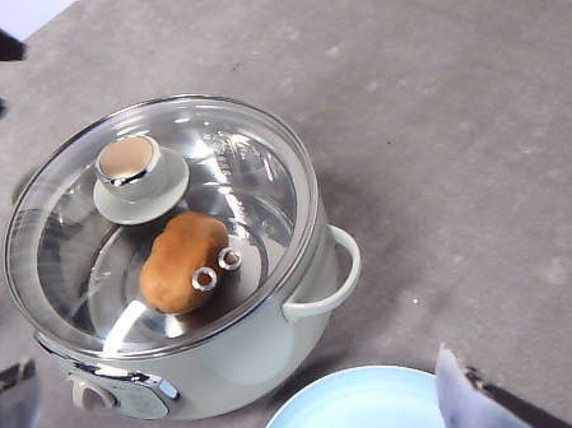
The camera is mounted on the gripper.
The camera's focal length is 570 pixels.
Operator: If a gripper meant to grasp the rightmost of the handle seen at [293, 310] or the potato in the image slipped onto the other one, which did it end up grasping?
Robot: the potato
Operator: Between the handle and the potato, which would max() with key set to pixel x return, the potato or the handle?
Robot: the handle
